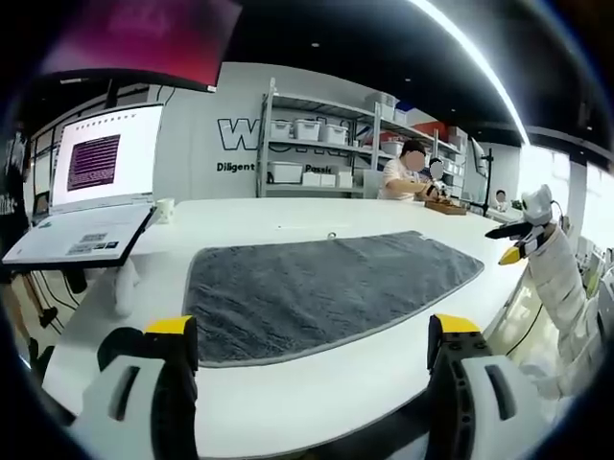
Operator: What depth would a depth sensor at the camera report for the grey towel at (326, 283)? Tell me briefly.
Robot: About 0.36 meters.
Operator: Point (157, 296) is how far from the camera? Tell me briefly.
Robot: 0.26 meters, roughly.
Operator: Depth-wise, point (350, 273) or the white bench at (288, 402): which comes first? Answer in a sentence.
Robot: The white bench at (288, 402) sits closer.
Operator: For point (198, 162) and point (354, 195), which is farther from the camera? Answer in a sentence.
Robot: Point (354, 195) lies farther out.
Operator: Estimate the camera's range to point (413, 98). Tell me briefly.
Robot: 3.00 meters, roughly.
